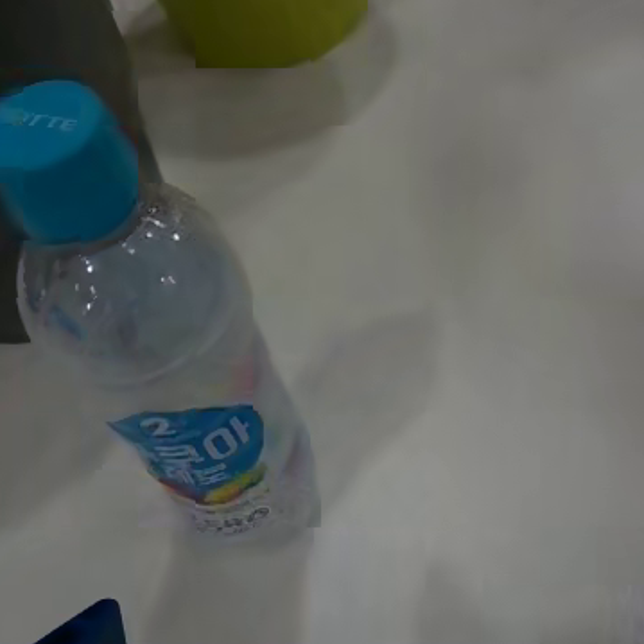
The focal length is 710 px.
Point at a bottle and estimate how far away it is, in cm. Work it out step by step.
Location: (164, 330)
Edges: (81, 374), (226, 249)
Size in the image = √((226 - 81)² + (374 - 249)²) = 191 px
Real size ≈ 5.4 cm
Distance from the camera = focal length × real size / size in the image = 710 × 5.4 / 191 = 20.1 cm
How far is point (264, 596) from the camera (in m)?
0.320
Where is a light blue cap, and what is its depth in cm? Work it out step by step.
Location: (56, 164)
Edges: (3, 200), (117, 124)
Size in the image = √((117 - 3)² + (200 - 124)²) = 137 px
Real size ≈ 3.1 cm
Distance from the camera = focal length × real size / size in the image = 710 × 3.1 / 137 = 16.1 cm
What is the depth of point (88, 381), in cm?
20.0
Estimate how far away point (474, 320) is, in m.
0.388
